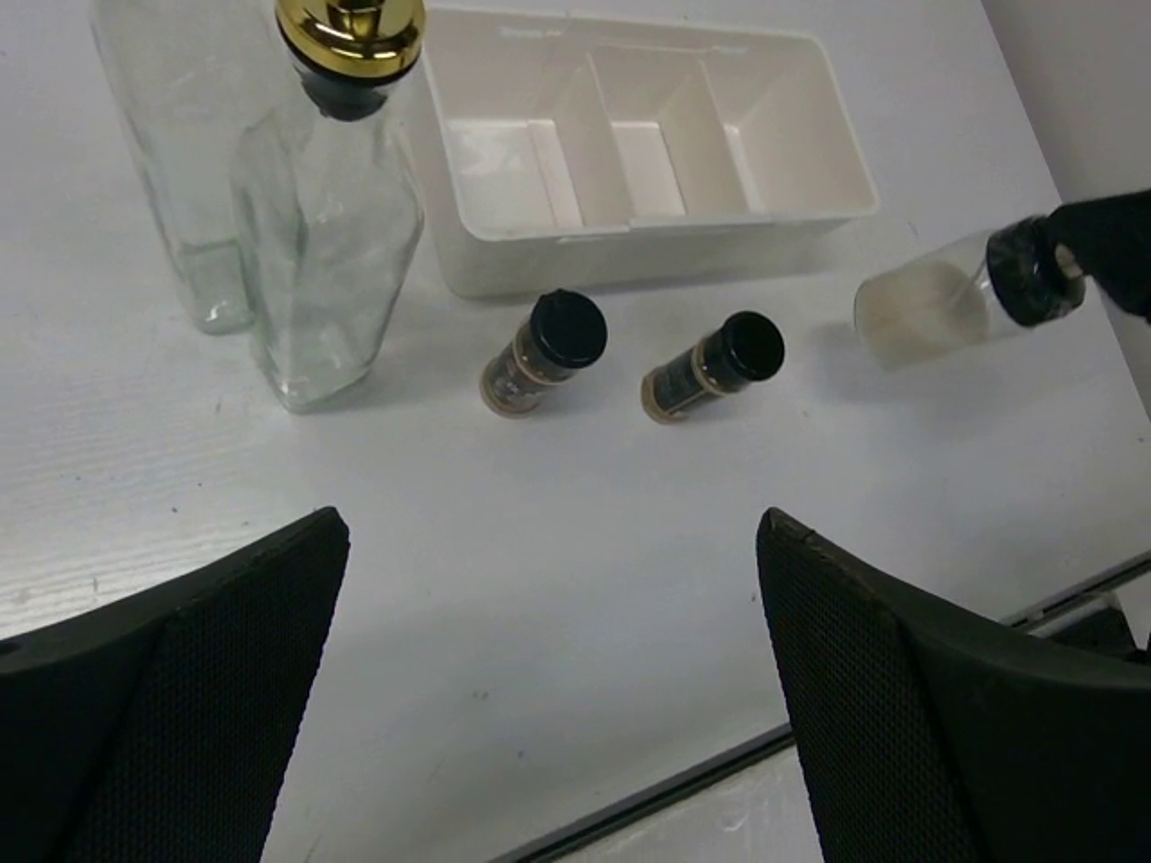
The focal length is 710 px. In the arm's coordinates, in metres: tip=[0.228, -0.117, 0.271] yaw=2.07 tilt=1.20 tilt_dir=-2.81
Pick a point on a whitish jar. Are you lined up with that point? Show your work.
Whitish jar: pixel (921, 306)
Spot straight below the gripper: (379, 592)
Error right in the image: about 0.275 m
Error up in the image: about 0.161 m
Image right, in the arm's axes = (cos(yaw), sin(yaw)) = (cos(2.07), sin(2.07)) = (-0.479, 0.878)
Image up, in the arm's axes = (-sin(yaw), cos(yaw)) = (-0.878, -0.479)
Move = error right * image right + error up * image up = 0.275 * (-0.479, 0.878) + 0.161 * (-0.878, -0.479) = (-0.273, 0.164) m
New position = tip + move = (0.228, -0.117) + (-0.273, 0.164) = (-0.045, 0.047) m
Length of the move = sqrt((-0.273)^2 + 0.164^2) = 0.318 m
Lined up (within 0.02 m)? 0.318 >= 0.02, so no
